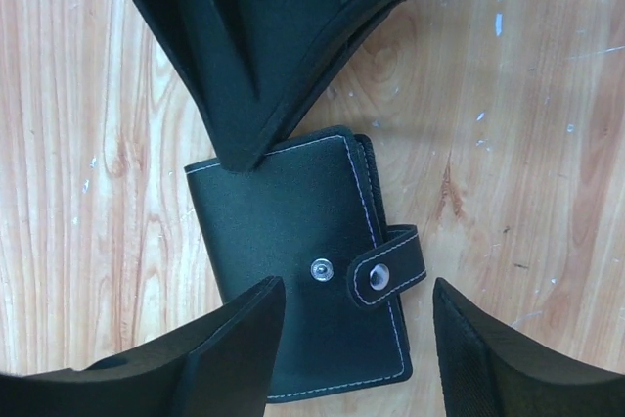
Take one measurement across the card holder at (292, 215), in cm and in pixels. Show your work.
True span ≈ 10.7 cm
Opposite edges: (285, 142), (350, 390)
Apparent span = √((350 - 285)² + (390 - 142)²) = 256 px
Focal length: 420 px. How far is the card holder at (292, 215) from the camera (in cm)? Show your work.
Depth = focal length × true span / apparent span = 420 × 10.7 / 256 = 17.6 cm
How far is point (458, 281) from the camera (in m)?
0.194
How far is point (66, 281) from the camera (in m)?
0.189
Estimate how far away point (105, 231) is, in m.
0.186
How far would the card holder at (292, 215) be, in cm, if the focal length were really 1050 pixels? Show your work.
Depth = focal length × true span / apparent span = 1050 × 10.7 / 256 = 43.9 cm
